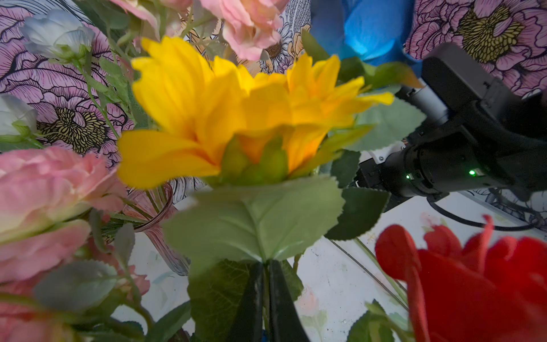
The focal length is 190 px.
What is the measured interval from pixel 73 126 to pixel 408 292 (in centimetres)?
55.6

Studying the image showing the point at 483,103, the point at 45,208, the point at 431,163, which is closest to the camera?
the point at 45,208

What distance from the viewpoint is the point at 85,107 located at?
38.2 cm

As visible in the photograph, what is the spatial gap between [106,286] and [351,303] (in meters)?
0.412

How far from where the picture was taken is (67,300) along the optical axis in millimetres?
82

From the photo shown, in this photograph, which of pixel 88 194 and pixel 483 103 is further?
pixel 483 103

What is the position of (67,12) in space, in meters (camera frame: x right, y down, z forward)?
(-0.330, -0.237, 0.315)

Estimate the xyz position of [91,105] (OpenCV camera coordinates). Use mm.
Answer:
(-355, -114, 385)

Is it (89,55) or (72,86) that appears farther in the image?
(72,86)

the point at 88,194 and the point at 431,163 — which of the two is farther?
the point at 431,163

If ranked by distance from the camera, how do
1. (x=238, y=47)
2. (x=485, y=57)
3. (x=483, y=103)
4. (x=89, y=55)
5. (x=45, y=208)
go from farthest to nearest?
(x=485, y=57)
(x=89, y=55)
(x=483, y=103)
(x=238, y=47)
(x=45, y=208)

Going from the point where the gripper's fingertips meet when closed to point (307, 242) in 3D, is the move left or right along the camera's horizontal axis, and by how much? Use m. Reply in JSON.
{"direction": "right", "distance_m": 0.018}

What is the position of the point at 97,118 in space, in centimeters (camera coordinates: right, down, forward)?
(-35.6, -9.2, 40.0)

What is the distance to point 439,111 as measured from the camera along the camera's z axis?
16.3 cm

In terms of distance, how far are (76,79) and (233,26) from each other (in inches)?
16.71

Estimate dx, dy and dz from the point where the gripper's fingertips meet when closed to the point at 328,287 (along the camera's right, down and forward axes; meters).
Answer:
(0.125, 0.182, 0.297)

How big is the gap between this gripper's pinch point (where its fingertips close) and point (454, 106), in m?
0.190

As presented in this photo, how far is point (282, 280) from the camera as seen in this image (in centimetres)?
7.6

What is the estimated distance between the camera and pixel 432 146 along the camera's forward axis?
0.190 m

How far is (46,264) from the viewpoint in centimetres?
6.9

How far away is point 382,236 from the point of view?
0.092 metres

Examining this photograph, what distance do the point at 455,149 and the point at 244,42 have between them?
19.9cm

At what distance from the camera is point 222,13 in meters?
0.104

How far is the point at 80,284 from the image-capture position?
0.281 feet

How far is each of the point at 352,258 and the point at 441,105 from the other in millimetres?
353

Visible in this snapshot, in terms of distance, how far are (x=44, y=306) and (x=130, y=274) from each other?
31mm

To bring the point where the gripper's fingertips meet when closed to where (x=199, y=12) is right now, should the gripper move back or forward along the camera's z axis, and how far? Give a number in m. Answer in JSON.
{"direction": "forward", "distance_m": 0.037}
